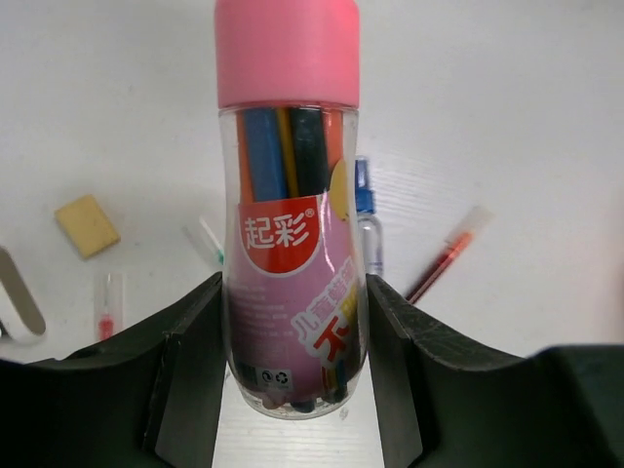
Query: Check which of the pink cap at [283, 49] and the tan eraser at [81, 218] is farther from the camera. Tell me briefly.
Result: The tan eraser is the more distant one.
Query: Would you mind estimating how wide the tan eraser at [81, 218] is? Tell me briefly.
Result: About 2.3 cm, judging by the image.
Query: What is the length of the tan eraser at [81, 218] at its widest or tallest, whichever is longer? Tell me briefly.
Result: It's about 3.3 cm long.
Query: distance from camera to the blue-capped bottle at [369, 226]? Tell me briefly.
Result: The depth is 26.6 cm.
